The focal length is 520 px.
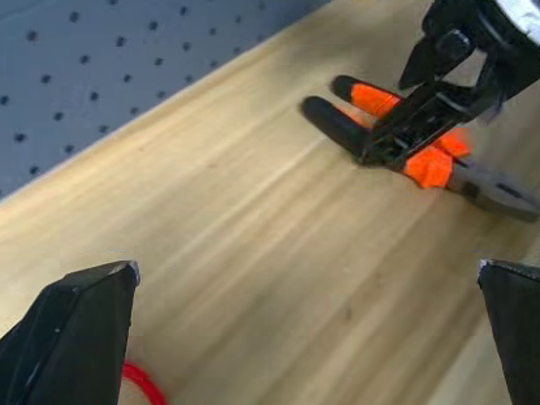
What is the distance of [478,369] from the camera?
0.751ft

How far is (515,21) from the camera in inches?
8.32

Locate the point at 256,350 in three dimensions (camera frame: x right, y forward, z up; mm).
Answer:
(-6, 230, -68)

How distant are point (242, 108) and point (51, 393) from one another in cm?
28.2

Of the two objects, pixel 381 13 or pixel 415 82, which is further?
pixel 381 13

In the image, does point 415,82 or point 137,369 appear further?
point 415,82

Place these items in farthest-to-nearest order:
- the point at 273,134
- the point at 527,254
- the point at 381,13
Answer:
the point at 381,13, the point at 273,134, the point at 527,254

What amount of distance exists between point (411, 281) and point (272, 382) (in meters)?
0.087

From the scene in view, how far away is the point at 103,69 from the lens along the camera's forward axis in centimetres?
28.3

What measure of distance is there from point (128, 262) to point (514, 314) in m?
0.075

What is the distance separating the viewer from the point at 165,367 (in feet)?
0.731

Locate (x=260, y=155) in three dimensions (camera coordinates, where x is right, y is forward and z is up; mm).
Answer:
(-5, 309, 27)

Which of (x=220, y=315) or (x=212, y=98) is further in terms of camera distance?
(x=212, y=98)

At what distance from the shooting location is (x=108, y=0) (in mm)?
263

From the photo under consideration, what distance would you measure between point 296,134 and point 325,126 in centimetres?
1.9

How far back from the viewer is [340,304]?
24.7 cm

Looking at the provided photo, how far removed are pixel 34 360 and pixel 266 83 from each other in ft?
0.997

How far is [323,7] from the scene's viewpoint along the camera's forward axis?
0.416 m

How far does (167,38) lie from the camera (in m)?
0.307

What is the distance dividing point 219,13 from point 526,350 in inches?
11.55

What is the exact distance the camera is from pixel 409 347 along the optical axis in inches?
9.24

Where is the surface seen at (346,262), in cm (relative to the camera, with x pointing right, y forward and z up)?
(3.9, 26.2, -3.1)

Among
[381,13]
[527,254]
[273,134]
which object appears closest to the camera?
[527,254]
